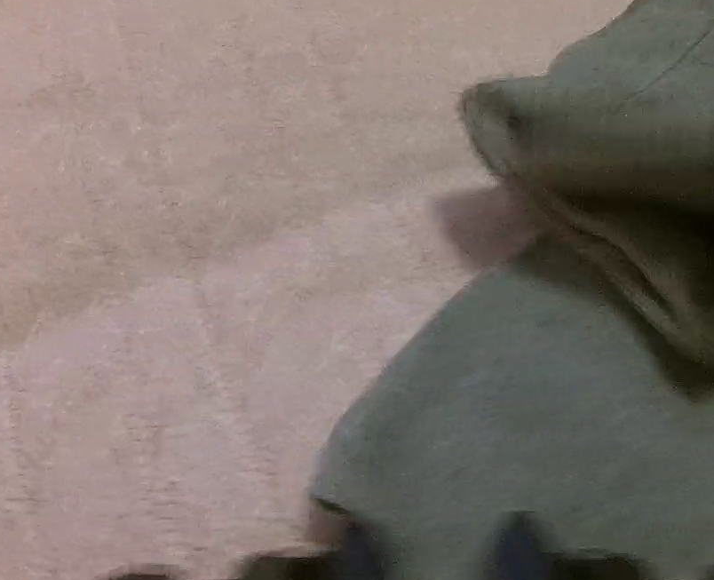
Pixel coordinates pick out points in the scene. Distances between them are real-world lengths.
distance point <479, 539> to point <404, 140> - 13.4 centimetres
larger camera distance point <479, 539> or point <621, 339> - point <621, 339>
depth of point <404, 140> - 22.0 centimetres
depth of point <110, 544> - 15.0 centimetres
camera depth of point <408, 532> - 14.1 centimetres
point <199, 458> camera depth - 16.3 centimetres
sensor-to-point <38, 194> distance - 21.1 centimetres
